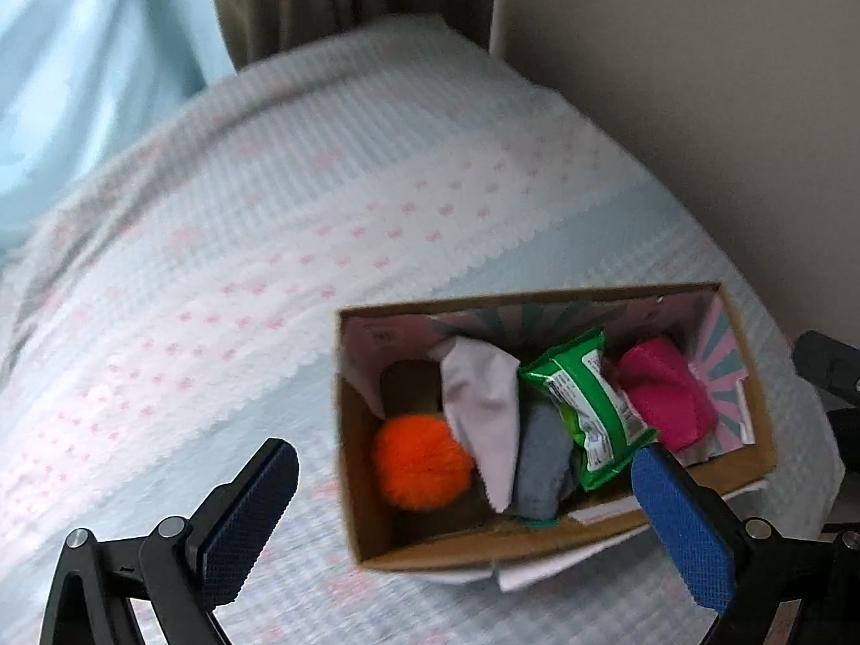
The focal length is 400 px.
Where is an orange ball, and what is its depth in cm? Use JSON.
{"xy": [425, 470], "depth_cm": 25.8}
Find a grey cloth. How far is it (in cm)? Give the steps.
Position in the image: (547, 478)
Edges: (518, 451), (572, 455)
Size in the image = sqrt((572 - 518)**2 + (455 - 451)**2) = 54 px
Real size ~ 3.6 cm
Distance from the camera = focal length * real size / size in the image = 400 * 3.6 / 54 = 26.7 cm
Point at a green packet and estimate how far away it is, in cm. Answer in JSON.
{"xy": [600, 418], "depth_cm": 24.5}
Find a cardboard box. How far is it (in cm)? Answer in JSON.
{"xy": [389, 333], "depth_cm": 28.0}
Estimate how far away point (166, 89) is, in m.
0.542
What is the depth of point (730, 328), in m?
0.281
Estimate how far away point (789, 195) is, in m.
0.395
